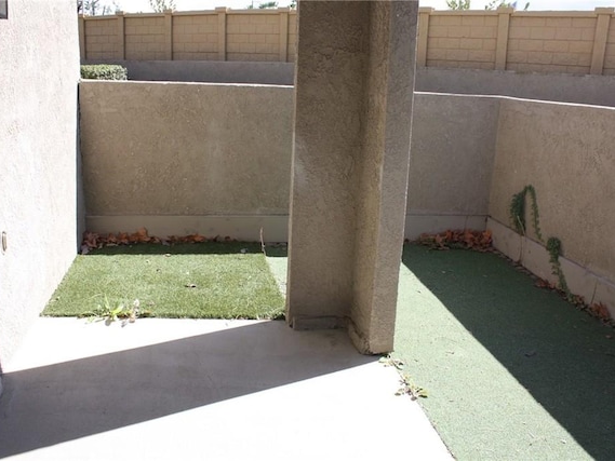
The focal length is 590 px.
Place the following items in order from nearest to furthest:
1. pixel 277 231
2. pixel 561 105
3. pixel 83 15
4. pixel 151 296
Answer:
pixel 151 296 < pixel 561 105 < pixel 277 231 < pixel 83 15

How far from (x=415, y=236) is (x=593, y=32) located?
9183 mm

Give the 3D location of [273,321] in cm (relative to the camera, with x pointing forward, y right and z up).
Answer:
(471, -27, -73)

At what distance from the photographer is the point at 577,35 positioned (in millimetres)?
13430

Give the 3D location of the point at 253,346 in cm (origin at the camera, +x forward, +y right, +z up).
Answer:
(423, -39, -83)

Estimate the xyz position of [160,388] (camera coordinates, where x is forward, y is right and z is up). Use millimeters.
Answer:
(3568, -896, -961)

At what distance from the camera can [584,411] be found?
3.61m

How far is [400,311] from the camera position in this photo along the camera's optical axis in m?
5.06

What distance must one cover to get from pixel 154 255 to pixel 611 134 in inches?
179

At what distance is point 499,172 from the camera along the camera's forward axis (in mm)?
7123

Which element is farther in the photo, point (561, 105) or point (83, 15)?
point (83, 15)

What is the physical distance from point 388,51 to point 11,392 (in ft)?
10.1

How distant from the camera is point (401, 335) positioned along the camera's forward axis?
4577 mm

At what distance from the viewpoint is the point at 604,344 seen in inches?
181

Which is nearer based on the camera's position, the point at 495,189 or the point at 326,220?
the point at 326,220

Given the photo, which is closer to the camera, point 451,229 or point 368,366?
point 368,366

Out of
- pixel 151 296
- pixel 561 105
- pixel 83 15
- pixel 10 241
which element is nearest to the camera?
pixel 10 241

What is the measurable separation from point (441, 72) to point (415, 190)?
24.8ft

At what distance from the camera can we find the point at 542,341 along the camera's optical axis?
15.1ft

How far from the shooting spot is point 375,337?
415 centimetres

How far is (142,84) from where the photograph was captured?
21.0ft

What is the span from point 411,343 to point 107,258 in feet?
10.7

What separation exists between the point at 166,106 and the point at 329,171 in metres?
2.92
